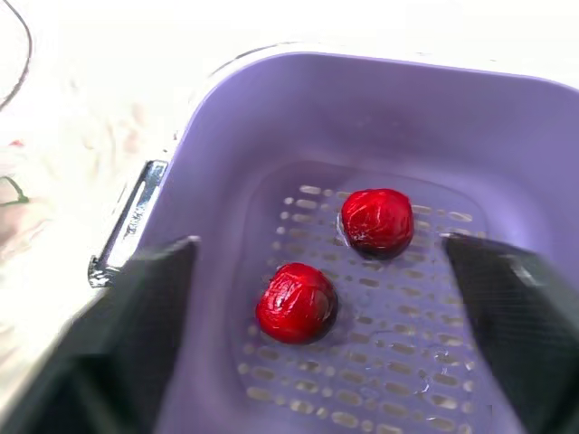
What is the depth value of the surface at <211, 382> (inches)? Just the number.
5.7
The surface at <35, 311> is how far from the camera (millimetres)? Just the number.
177
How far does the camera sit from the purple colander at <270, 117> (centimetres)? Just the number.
14.8
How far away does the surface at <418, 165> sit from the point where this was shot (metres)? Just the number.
0.157
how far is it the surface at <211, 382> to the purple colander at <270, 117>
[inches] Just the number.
4.4
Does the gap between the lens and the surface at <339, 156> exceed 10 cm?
Yes.
